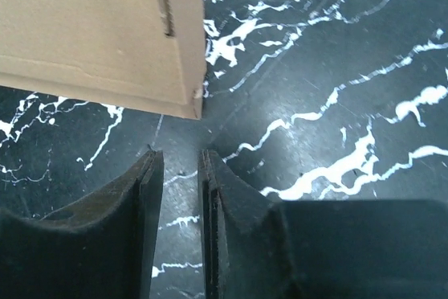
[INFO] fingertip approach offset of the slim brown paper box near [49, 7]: 5.7 cm
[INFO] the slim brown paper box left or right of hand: Left
